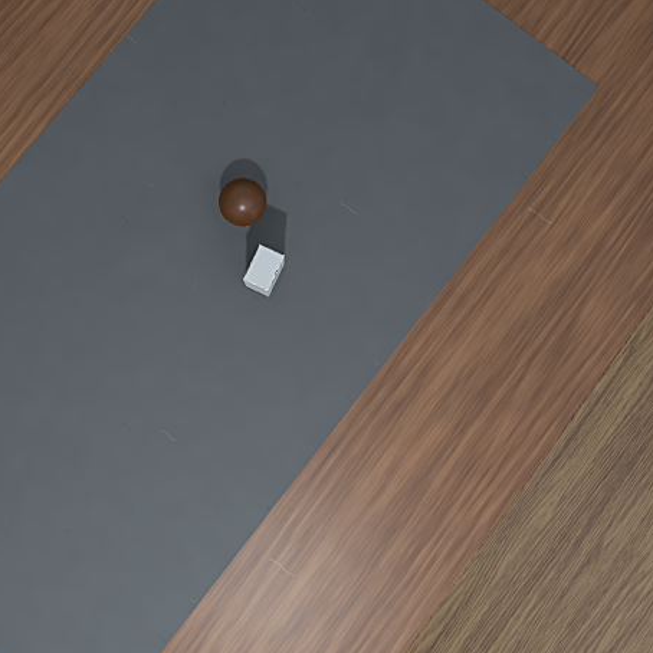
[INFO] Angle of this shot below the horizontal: 86°
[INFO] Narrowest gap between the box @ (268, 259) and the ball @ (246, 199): 2.3cm
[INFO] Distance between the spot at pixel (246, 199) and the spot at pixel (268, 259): 5.8cm
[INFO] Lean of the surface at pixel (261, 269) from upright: 90°
